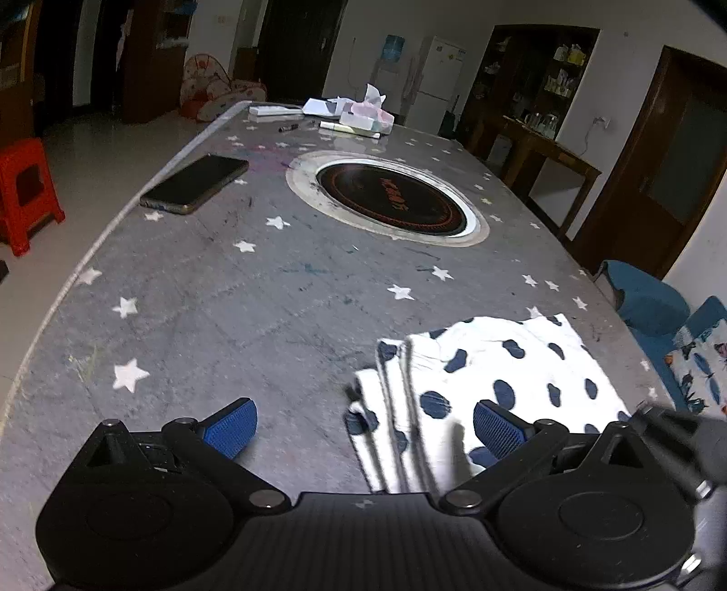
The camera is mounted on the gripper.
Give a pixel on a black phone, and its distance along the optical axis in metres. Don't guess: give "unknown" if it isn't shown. [196, 182], 0.355 m
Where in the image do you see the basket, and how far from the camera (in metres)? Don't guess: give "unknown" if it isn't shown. unknown
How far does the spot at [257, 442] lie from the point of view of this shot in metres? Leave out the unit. 0.177
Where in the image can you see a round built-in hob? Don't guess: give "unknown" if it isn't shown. [391, 200]
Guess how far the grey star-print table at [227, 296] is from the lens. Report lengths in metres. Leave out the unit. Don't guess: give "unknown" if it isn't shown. 0.251
